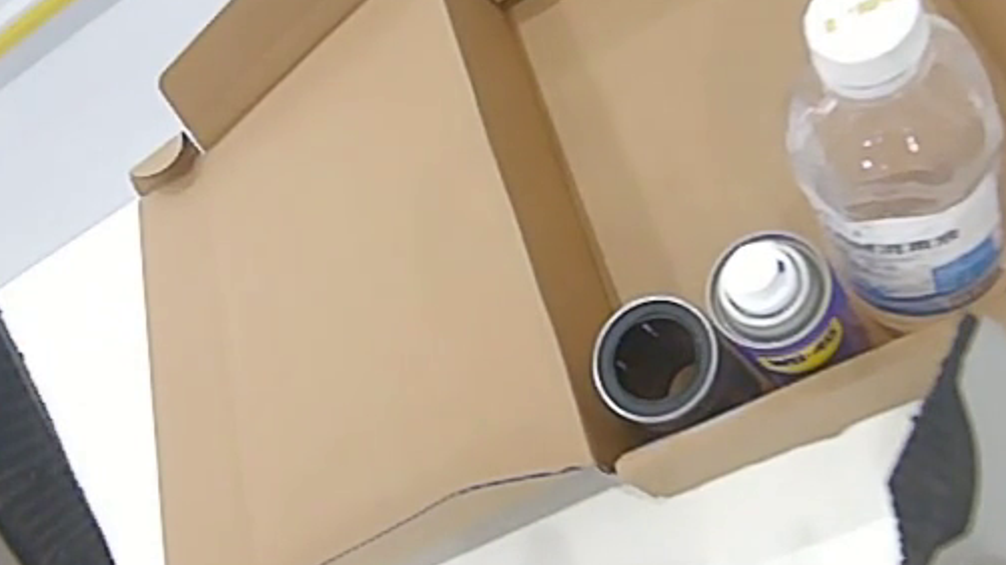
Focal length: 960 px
As for the spray can at (776, 299) and the box at (499, 131), the farther away is the box.
The estimated width of the spray can at (776, 299) is 0.042m.
Between the bottle at (892, 109) and the box at (499, 131), the distance is 0.230m.
Along the camera's viewing axis, the bottle at (892, 109) is 0.265m out.
